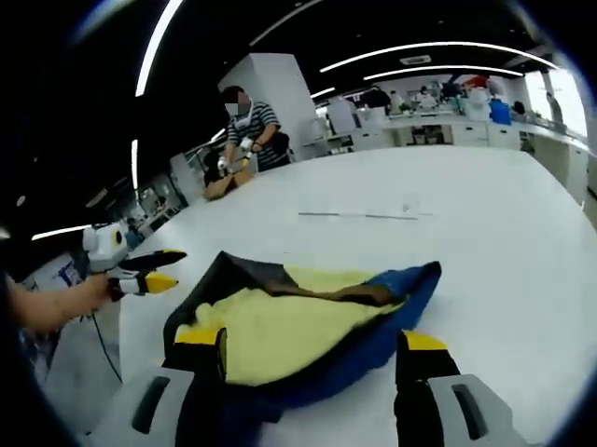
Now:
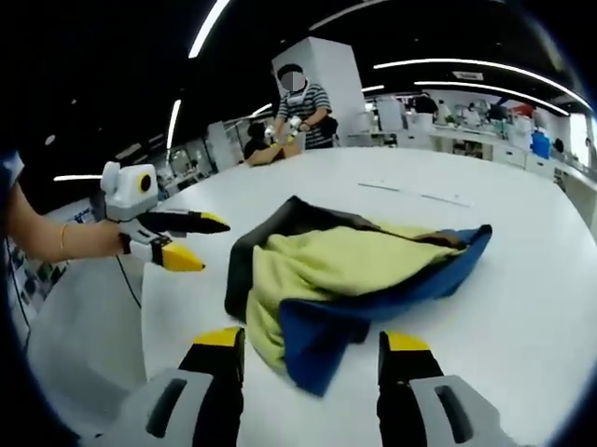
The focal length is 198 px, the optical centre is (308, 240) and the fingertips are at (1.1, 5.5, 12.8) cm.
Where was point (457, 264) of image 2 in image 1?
[395, 321]
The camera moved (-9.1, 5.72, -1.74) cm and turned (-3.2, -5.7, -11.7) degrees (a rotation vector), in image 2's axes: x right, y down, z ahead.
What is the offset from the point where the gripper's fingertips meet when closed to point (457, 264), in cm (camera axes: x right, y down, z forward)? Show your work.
Match in image 1: (395, 321)
Lens distortion: too large to triangulate
Estimated depth ~ 17.2 cm
Right of the camera ~ 16.4 cm
Down from the camera ~ 2.7 cm
Offset = (right, down, depth) - fingertips = (16.4, 2.7, 17.2) - (1.1, 5.5, 12.8) = (15.3, -2.8, 4.4) cm
If I closed now, would that point be between the fingertips? no
